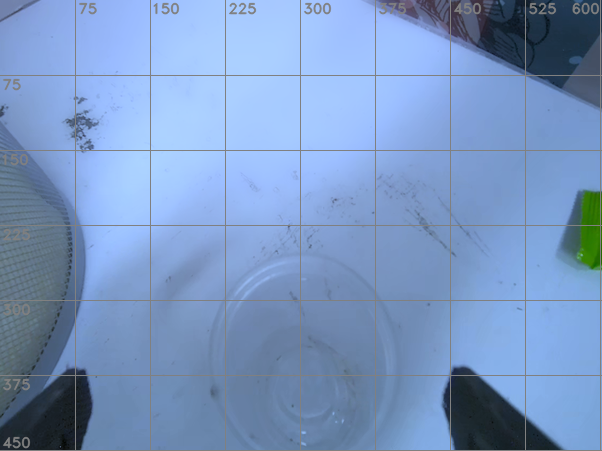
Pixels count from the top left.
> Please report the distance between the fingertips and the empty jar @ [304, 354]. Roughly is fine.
The empty jar @ [304, 354] is 5 inches away.
